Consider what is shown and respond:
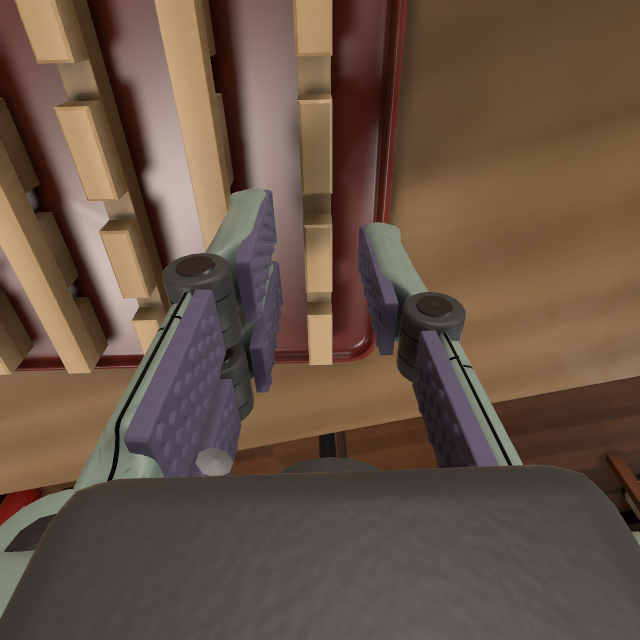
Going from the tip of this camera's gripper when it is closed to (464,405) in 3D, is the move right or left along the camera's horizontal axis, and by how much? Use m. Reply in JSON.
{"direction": "right", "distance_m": 0.027}

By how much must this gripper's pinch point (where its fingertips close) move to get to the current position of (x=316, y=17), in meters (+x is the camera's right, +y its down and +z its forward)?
(-0.001, -0.079, -0.004)

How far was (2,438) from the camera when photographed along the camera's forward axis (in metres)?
0.290

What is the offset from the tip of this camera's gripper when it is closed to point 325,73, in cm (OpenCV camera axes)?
(0.2, -7.4, 1.6)

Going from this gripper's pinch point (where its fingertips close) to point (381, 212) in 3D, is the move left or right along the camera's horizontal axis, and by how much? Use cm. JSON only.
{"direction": "right", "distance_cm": 2.8}

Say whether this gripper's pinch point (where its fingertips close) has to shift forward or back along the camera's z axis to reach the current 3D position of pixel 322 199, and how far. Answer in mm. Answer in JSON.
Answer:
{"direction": "forward", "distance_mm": 44}

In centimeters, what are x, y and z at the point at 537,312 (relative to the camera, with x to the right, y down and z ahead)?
(12.3, -0.4, 23.4)

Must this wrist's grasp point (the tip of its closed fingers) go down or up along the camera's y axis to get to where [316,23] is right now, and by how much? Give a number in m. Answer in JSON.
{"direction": "up", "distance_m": 0.078}

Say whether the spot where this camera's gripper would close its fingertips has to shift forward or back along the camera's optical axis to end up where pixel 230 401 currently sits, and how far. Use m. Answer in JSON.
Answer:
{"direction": "back", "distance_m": 0.032}

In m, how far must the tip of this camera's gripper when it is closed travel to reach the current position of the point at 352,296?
0.090

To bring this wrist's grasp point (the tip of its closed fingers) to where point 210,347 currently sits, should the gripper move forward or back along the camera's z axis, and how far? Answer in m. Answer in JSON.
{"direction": "back", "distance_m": 0.050}

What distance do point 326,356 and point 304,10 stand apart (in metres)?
0.143

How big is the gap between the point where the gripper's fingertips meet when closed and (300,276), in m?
0.081

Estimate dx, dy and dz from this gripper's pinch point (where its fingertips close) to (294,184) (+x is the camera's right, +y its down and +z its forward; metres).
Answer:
(-0.011, -0.046, 0.051)

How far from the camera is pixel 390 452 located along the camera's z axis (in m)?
1.636

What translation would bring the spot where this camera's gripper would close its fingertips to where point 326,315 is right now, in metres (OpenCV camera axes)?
(0.003, 0.012, 0.066)

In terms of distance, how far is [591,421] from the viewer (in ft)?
5.082

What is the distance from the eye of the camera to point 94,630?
17 mm

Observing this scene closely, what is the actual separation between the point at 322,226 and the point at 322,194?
15 millimetres
